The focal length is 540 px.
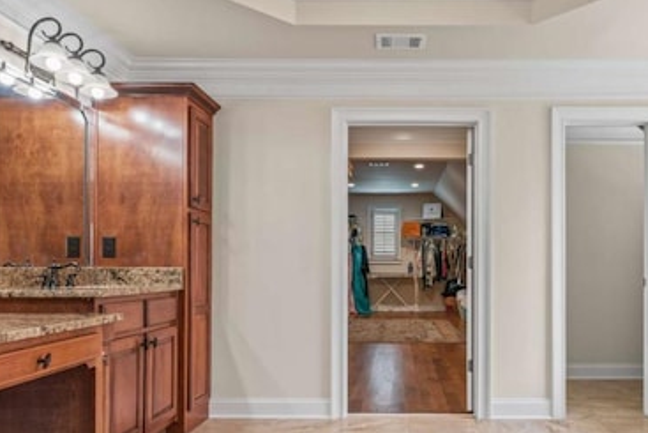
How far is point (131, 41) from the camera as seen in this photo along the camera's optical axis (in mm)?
3457

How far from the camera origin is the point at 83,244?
10.7ft

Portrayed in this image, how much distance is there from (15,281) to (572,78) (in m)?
3.24

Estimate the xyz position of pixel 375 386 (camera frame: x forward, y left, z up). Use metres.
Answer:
(4.23, -0.42, -1.36)

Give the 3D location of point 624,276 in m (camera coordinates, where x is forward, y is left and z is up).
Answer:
(4.36, -2.64, -0.52)

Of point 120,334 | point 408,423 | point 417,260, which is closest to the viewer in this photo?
point 120,334

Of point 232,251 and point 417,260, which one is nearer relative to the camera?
point 232,251

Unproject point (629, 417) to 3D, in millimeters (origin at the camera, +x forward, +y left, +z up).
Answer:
(3081, -1939, -1280)

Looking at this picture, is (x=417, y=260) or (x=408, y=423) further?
(x=417, y=260)

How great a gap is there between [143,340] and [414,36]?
2129 mm

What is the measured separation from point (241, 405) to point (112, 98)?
1.95 meters

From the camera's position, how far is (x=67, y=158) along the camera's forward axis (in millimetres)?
3247

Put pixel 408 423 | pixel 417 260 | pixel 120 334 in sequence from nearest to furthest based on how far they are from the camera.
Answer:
pixel 120 334, pixel 408 423, pixel 417 260

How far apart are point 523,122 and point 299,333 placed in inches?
77.3

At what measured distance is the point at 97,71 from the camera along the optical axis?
10.7ft

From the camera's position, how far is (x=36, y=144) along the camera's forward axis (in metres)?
3.05

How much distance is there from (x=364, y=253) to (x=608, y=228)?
5.40 metres

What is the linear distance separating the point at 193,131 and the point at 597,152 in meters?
3.34

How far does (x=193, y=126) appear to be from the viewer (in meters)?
3.37

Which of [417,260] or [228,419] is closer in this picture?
[228,419]

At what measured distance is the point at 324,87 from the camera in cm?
356

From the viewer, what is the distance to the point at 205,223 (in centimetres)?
351

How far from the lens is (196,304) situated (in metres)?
3.35
